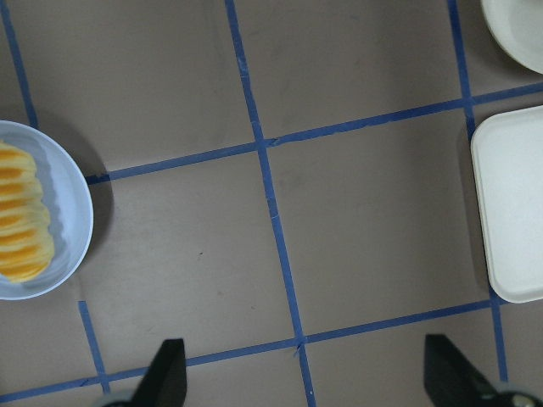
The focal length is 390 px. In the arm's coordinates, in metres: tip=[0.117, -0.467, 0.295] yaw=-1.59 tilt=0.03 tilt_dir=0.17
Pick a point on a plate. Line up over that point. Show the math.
Plate: pixel (66, 195)
Going straight down, the gripper lands at: (286, 236)
Gap right in the picture ≈ -0.254 m
Gap up in the picture ≈ 0.052 m
Picture right, in the arm's axes = (cos(yaw), sin(yaw)) = (cos(-1.59), sin(-1.59)) = (-0.019, -1.000)
Picture up, in the arm's axes = (-sin(yaw), cos(yaw)) = (1.000, -0.019)
Move = gap right * picture right + gap up * picture up = -0.254 * (-0.019, -1.000) + 0.052 * (1.000, -0.019) = (0.057, 0.253) m
New position = tip + move = (0.117, -0.467) + (0.057, 0.253) = (0.174, -0.214) m
Length of the move = sqrt(0.057^2 + 0.253^2) = 0.259 m
Lined up to begin with (within 0.02 m)? 0.259 >= 0.02, so no
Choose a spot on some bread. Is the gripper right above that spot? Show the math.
Bread: pixel (27, 248)
Going straight down, the gripper lands at: (286, 236)
Gap right in the picture ≈ -0.281 m
Gap up in the picture ≈ -0.002 m
Picture right, in the arm's axes = (cos(yaw), sin(yaw)) = (cos(-1.59), sin(-1.59)) = (-0.019, -1.000)
Picture up, in the arm's axes = (-sin(yaw), cos(yaw)) = (1.000, -0.019)
Move = gap right * picture right + gap up * picture up = -0.281 * (-0.019, -1.000) + (-0.002) * (1.000, -0.019) = (0.003, 0.281) m
New position = tip + move = (0.117, -0.467) + (0.003, 0.281) = (0.120, -0.186) m
Length of the move = sqrt(0.003^2 + 0.281^2) = 0.281 m
Lined up (within 0.02 m)? 0.281 >= 0.02, so no
